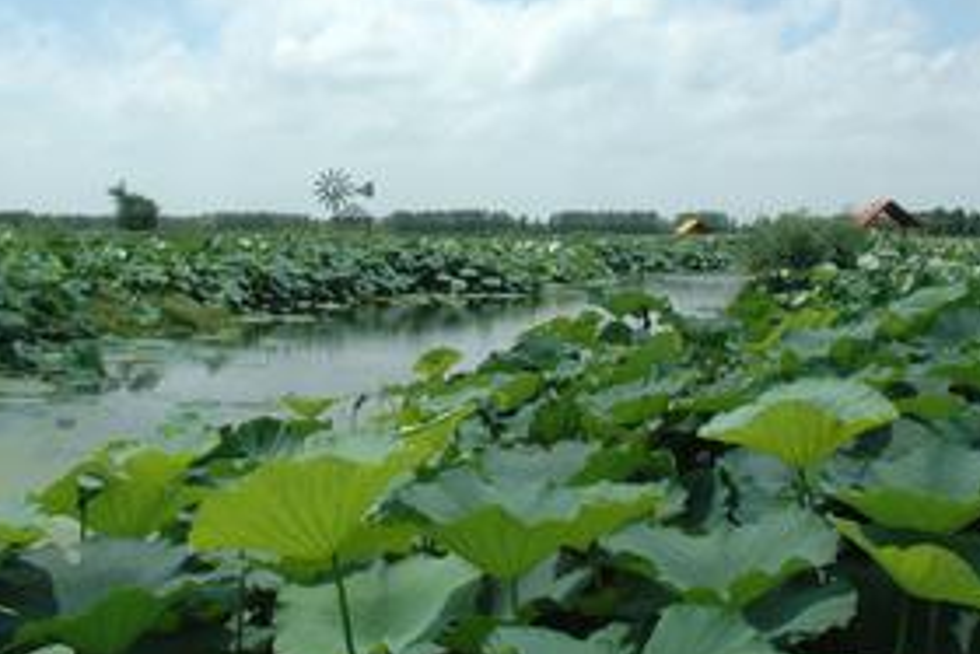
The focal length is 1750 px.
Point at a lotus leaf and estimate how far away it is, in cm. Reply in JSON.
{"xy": [733, 554], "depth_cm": 368.3}
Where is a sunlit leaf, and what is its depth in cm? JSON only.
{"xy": [803, 421], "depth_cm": 384.8}
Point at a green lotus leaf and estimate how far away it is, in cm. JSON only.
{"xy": [953, 477], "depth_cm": 375.4}
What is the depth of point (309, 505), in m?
3.348
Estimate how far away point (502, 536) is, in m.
3.507
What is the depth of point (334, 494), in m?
3.334
